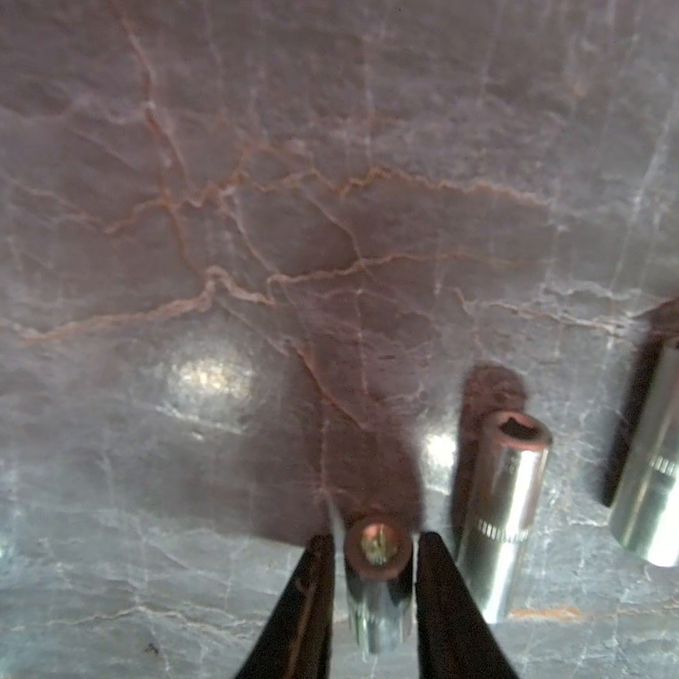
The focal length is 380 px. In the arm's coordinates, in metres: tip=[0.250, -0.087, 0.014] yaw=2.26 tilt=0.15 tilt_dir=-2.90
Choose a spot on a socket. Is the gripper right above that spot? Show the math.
Socket: at (377, 587)
Going straight down, the gripper lands at: (375, 552)
Offset right in the image ≈ -0.001 m
Offset up in the image ≈ 0.001 m
Image right, in the arm's axes = (cos(yaw), sin(yaw)) = (cos(2.26), sin(2.26)) = (-0.636, 0.772)
Image up, in the arm's axes = (-sin(yaw), cos(yaw)) = (-0.772, -0.636)
Move = offset right · image right + offset up · image up = -0.001 · (-0.636, 0.772) + 0.001 · (-0.772, -0.636) = (0.000, -0.001) m
Target = tip + move = (0.250, -0.087) + (0.000, -0.001) = (0.250, -0.088) m
Length of the move = √(0.000² + (-0.001)²) = 0.001 m
Lined up (within 0.02 m)? 0.001 < 0.02, so yes
